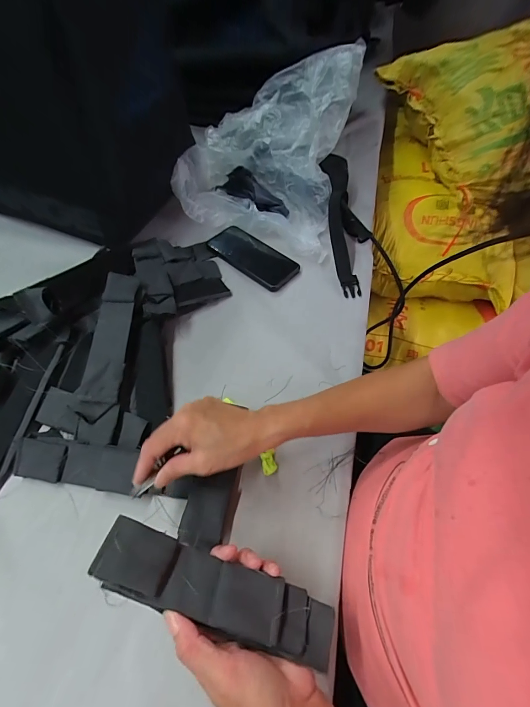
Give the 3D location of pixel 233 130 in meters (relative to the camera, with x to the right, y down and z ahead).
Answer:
(-0.062, -0.438, 0.663)

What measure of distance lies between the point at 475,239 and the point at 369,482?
725 millimetres

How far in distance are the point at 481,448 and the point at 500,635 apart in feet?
0.338

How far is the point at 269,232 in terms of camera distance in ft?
1.962

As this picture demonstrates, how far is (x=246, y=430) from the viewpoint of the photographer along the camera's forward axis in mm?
322

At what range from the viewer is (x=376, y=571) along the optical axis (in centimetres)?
30.4

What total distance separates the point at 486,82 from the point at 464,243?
32.2 cm

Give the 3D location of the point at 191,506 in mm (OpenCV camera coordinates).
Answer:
(-82, 171, 378)

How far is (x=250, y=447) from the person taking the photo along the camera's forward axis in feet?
1.045

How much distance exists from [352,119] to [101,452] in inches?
34.41

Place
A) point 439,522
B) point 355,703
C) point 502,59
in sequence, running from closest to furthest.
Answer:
1. point 439,522
2. point 355,703
3. point 502,59

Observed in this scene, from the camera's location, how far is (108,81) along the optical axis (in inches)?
18.50

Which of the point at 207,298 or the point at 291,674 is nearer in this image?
the point at 291,674

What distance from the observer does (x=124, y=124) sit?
52.2 cm

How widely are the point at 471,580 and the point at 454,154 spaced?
0.888 metres

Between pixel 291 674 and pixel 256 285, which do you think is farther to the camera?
pixel 256 285

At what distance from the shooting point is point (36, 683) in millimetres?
305

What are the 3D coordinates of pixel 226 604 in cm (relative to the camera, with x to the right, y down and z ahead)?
(-3.0, 19.3, 26.0)

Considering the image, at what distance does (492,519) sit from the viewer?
8.30 inches

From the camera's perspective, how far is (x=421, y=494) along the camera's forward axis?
0.956 feet

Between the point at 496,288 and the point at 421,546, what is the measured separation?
81.0cm

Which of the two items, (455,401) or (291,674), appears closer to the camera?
(291,674)

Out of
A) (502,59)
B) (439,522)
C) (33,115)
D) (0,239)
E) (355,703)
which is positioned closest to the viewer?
(439,522)
